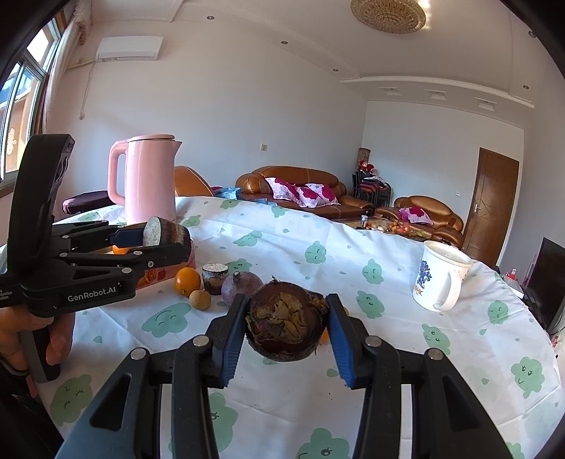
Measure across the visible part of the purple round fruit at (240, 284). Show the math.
Physical size ≈ 4.8 cm
Endpoints: (221, 293), (259, 277)
Size in pixels = √((259 - 221)² + (293 - 277)²) = 41 px
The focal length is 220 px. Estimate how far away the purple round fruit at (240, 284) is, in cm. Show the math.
Depth = focal length × physical size / size in pixels = 220 × 4.8 / 41 = 25.8 cm
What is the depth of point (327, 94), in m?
3.220
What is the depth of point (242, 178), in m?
2.719
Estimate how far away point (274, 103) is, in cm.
271.9
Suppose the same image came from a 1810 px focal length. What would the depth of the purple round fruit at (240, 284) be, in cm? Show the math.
Depth = focal length × physical size / size in pixels = 1810 × 4.8 / 41 = 211.9 cm
